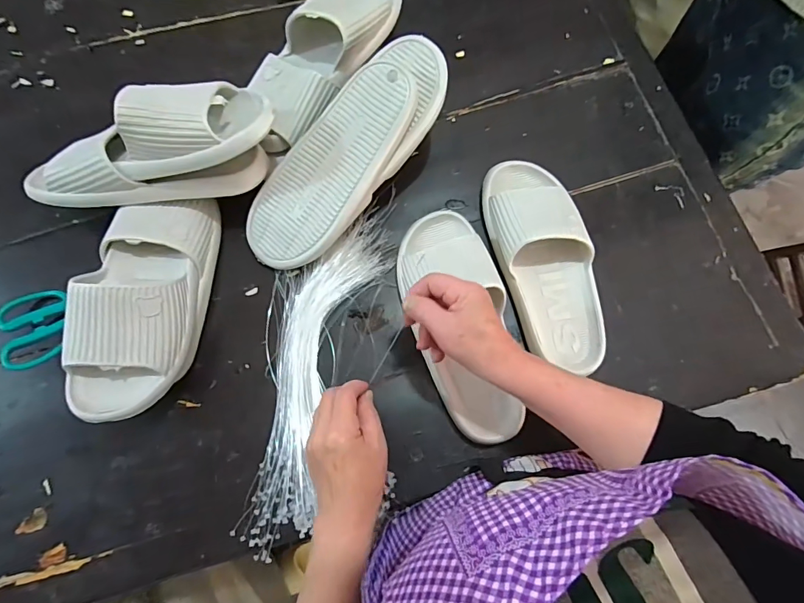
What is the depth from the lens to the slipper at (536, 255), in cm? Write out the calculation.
Edge pixels: (512, 161), (589, 376)
True size across the view ≈ 25.9 cm
Size in pixels = sqrt((589 - 512)^2 + (376 - 161)^2) = 228 px
Focal length ≈ 430 px
Depth = focal length * true size / size in pixels = 430 * 25.9 / 228 = 48.8 cm
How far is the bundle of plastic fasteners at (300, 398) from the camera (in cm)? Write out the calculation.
Edge pixels: (360, 218), (255, 558)
True size across the view ≈ 39.4 cm
Size in pixels = sqrt((360 - 255)^2 + (558 - 218)^2) = 356 px
Depth = focal length * true size / size in pixels = 430 * 39.4 / 356 = 47.6 cm
